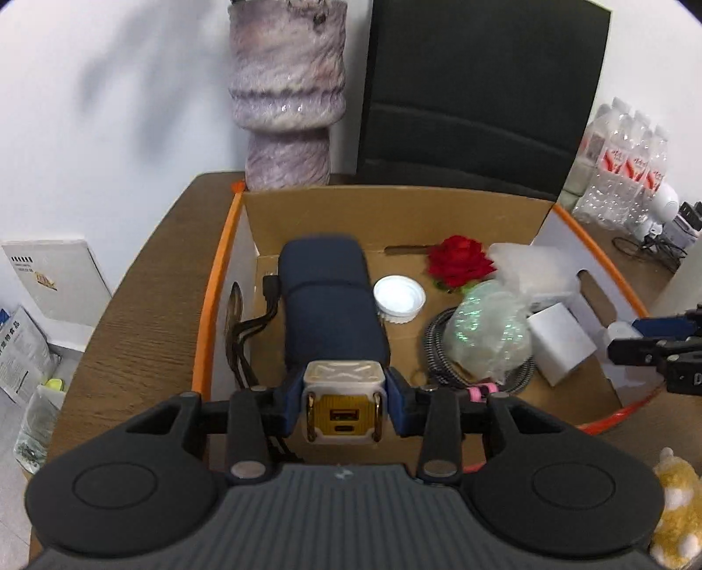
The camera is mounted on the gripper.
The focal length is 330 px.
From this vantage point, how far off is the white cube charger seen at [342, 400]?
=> 12.5cm.
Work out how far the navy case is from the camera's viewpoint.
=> 22.9cm.
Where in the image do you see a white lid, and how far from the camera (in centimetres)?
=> [398, 298], 25.5cm
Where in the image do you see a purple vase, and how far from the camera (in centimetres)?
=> [287, 93], 27.2cm
